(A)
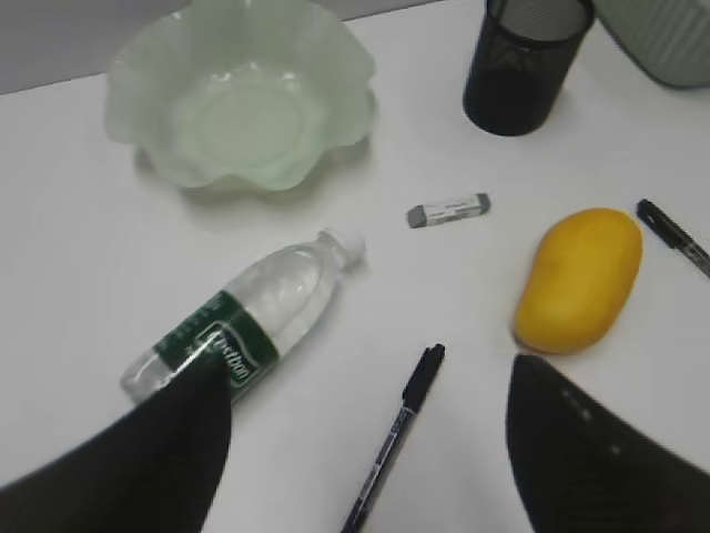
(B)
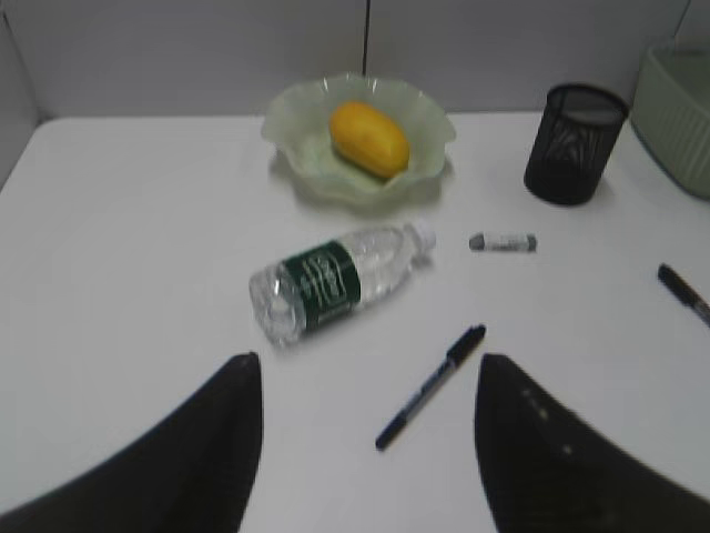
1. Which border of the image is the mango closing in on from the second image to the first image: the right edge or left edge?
right edge
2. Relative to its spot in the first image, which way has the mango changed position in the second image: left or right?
left
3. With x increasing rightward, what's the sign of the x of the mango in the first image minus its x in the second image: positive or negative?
positive
